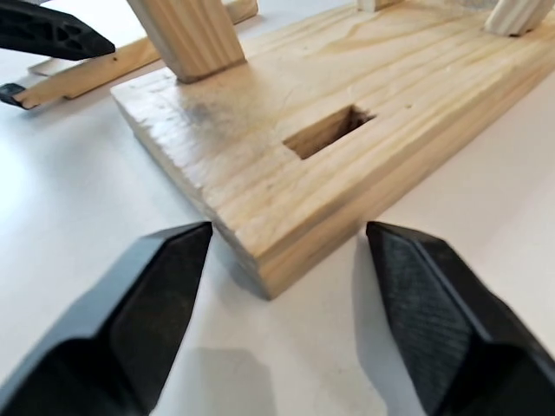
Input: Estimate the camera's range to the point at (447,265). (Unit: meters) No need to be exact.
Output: About 0.06 meters from the camera.
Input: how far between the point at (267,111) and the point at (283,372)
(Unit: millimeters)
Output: 104 millimeters
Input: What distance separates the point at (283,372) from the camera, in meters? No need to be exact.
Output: That's 0.08 meters.
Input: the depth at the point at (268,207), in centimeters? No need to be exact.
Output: 8 centimeters, roughly.
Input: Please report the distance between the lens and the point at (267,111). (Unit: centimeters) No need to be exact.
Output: Estimated at 12 centimeters.
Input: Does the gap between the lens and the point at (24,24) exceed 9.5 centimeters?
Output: Yes.
